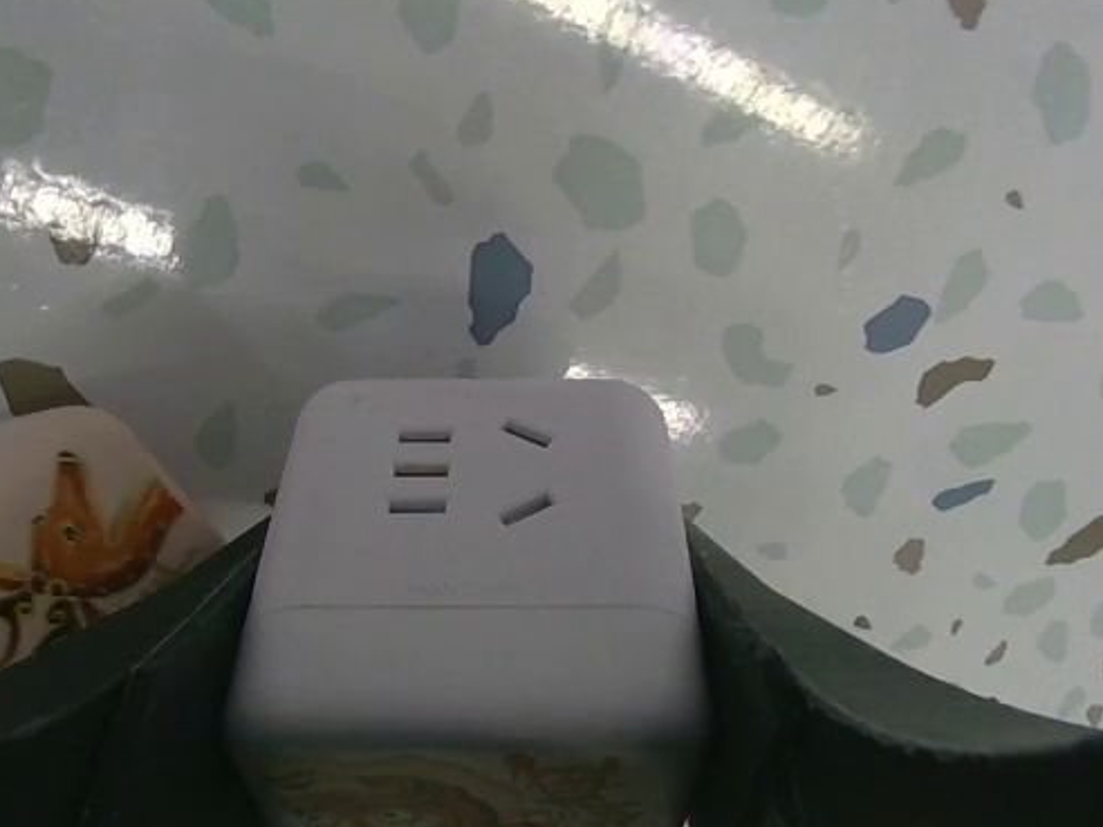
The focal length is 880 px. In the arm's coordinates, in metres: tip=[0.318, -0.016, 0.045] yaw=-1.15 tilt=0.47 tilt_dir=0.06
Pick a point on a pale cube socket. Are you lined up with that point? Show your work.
Pale cube socket: pixel (467, 583)
Going straight down, the gripper lands at: (481, 532)
Gap right in the picture ≈ -0.007 m
Gap up in the picture ≈ 0.018 m (as if seen from straight overhead; perspective puts the point's pixel below the landing spot)
Picture right, in the arm's axes = (cos(yaw), sin(yaw)) = (cos(-1.15), sin(-1.15)) = (0.408, -0.913)
Picture up, in the arm's axes = (-sin(yaw), cos(yaw)) = (0.913, 0.408)
Move = gap right × picture right + gap up × picture up = -0.007 × (0.408, -0.913) + 0.018 × (0.913, 0.408) = (0.014, 0.014) m
New position = tip + move = (0.318, -0.016) + (0.014, 0.014) = (0.332, -0.002) m
Distance to move = √(0.014² + 0.014²) = 0.01980 m
Lined up (within 0.02 m)? 0.01980 < 0.02, so yes
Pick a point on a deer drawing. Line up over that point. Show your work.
Deer drawing: pixel (70, 547)
Going straight down, the gripper lands at: (481, 532)
Gap right in the picture ≈ -0.067 m
Gap up in the picture ≈ 0.000 m
Picture right, in the arm's axes = (cos(yaw), sin(yaw)) = (cos(-1.15), sin(-1.15)) = (0.408, -0.913)
Picture up, in the arm's axes = (-sin(yaw), cos(yaw)) = (0.913, 0.408)
Move = gap right × picture right + gap up × picture up = -0.067 × (0.408, -0.913) + 0.000 × (0.913, 0.408) = (-0.027, 0.061) m
New position = tip + move = (0.318, -0.016) + (-0.027, 0.061) = (0.291, 0.045) m
Distance to move = √((-0.027)² + 0.061²) = 0.067 m
Lined up before the move (within 0.02 m)? 0.067 ≥ 0.02, so no
